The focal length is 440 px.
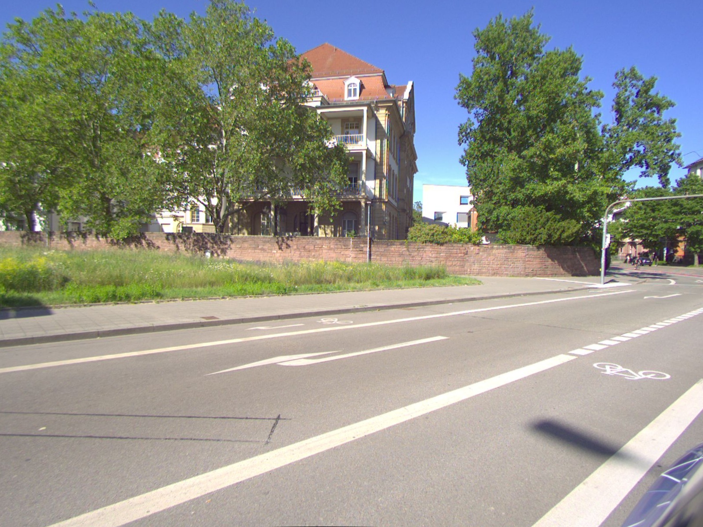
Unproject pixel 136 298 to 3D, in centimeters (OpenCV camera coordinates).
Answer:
(-560, 89, 1105)

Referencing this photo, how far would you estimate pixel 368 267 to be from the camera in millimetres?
19888

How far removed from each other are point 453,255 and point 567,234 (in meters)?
8.53

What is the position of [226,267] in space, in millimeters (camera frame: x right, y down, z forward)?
(-5325, 148, 18177)

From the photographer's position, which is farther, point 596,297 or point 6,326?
point 596,297

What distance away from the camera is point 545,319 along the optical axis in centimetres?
1114

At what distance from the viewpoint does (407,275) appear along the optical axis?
21137mm

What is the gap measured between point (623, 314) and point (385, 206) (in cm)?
3067

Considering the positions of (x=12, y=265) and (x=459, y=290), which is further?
(x=459, y=290)

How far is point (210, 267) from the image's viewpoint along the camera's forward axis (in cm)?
1665

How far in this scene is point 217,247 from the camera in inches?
1262

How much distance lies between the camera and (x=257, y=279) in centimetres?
1533

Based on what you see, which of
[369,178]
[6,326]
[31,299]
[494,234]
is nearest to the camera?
[6,326]

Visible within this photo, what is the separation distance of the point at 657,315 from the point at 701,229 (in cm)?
7892

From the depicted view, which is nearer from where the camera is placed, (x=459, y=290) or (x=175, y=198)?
(x=459, y=290)

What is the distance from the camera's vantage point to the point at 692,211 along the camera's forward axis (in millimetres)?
75903

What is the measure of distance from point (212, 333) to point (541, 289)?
16.8 metres

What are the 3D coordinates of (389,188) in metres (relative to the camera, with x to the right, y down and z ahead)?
(4.02, -7.58, 46.16)

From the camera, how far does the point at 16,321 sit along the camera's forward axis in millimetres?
8041

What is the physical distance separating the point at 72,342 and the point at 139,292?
4.19m

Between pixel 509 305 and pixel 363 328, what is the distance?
23.7 feet

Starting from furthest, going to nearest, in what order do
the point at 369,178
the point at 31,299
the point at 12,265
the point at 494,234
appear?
the point at 494,234
the point at 369,178
the point at 12,265
the point at 31,299

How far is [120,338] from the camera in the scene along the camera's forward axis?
7.63m
